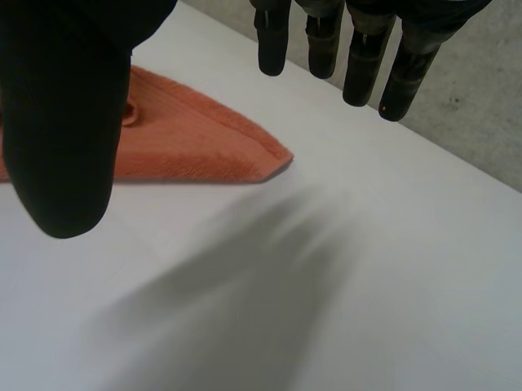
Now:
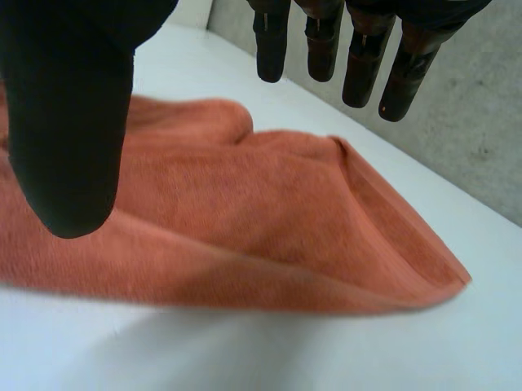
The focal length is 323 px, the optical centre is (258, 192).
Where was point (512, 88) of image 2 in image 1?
[482, 28]
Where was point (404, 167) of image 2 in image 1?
[374, 123]
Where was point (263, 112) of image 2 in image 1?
[217, 71]
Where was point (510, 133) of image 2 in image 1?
[480, 79]
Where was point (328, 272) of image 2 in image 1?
moved
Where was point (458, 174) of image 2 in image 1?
[430, 127]
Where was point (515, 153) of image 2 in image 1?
[486, 99]
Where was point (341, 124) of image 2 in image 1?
[306, 81]
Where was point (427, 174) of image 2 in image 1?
[398, 129]
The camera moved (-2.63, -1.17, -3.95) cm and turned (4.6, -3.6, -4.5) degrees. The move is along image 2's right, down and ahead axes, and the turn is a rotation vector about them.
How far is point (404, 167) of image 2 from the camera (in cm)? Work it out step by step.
Match in image 1: (374, 123)
Lens distortion: small
Without the rotation = (374, 123) rotated by (-4.6, 3.6, 4.5) degrees = (400, 158)
Parallax in y = 158 - 167 = -9 px, too small to triangulate
Depth by eye ≈ 58.4 cm
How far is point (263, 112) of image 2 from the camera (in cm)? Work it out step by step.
Match in image 1: (217, 71)
Lens distortion: small
Without the rotation = (217, 71) rotated by (-4.6, 3.6, 4.5) degrees = (247, 98)
Parallax in x = 247 - 263 = -16 px
Pixels from centre = 247 - 258 = -11 px
Depth = (focal length × move right - pixels from centre × move ahead) / parallax = (323 × (-2.63) - (-11) × (-3.95)) / (-16) = (-849.49 - 43.45) / (-16) = -892.94 / (-16) = 55.8 cm
